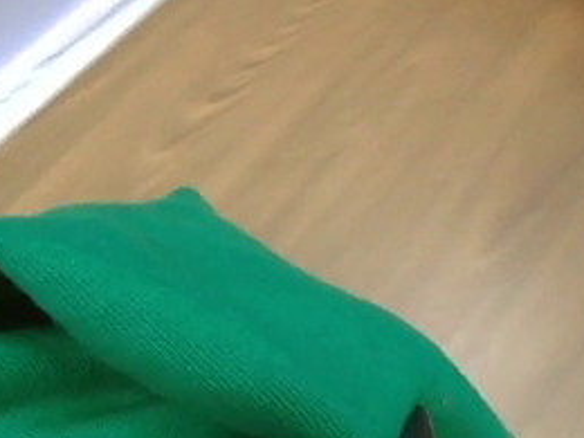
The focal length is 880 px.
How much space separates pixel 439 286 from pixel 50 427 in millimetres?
341

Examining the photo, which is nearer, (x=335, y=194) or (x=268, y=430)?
(x=268, y=430)

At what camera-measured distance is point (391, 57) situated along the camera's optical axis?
0.520 metres

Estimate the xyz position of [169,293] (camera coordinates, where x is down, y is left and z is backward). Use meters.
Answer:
(0.010, 0.016, -0.123)

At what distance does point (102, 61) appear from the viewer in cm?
50.7

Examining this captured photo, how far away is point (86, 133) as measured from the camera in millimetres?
486

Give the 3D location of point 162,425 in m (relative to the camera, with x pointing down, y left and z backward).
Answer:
(0.031, 0.019, -0.131)

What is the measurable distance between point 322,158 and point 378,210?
0.043 m

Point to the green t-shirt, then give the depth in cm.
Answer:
[169, 371], 11.8 cm

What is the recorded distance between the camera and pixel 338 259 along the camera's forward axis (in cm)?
45.8

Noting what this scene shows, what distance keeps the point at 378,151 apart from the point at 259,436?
37.9 cm

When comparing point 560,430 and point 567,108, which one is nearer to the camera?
point 560,430

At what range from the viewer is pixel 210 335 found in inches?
4.69

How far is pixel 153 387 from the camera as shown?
121 millimetres

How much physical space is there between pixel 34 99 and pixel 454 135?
22.5 cm

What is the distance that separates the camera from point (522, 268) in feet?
1.512

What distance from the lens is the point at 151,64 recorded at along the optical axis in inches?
20.00

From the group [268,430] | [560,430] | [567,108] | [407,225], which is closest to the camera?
[268,430]
